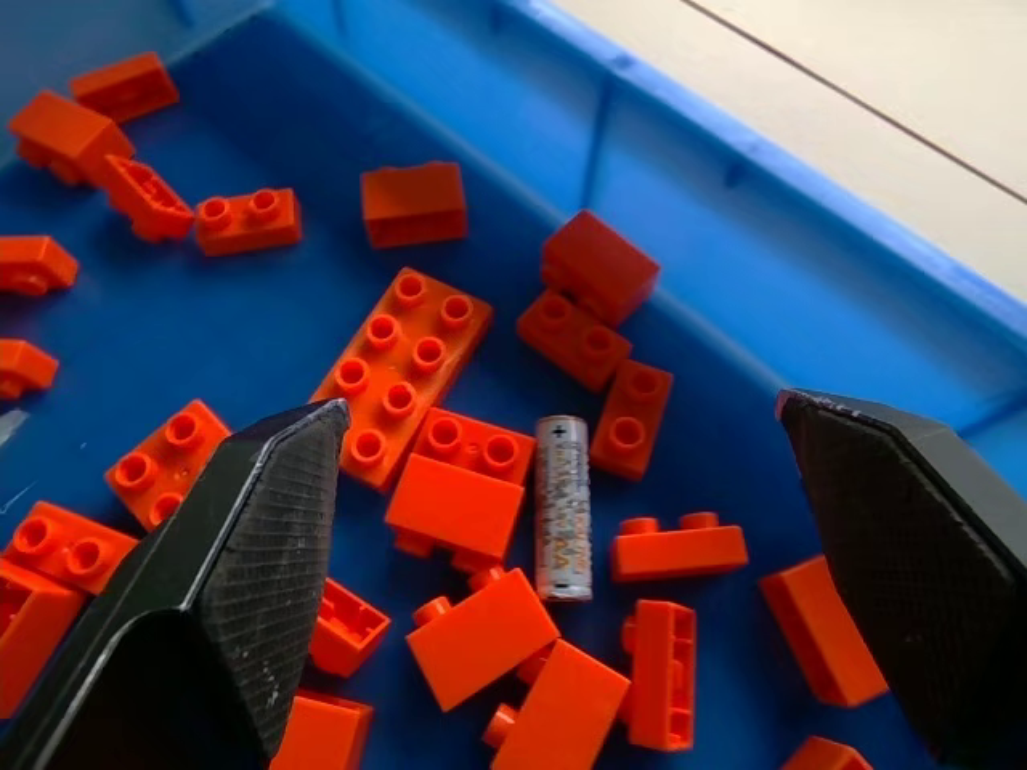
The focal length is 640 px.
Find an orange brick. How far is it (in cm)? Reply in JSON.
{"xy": [408, 353], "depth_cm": 17.6}
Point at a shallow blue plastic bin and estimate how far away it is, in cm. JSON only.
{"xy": [793, 287], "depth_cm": 15.8}
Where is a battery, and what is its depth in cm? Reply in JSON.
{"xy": [562, 501], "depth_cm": 15.0}
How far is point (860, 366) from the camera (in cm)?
15.9
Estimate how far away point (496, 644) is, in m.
0.14
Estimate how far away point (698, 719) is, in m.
0.14
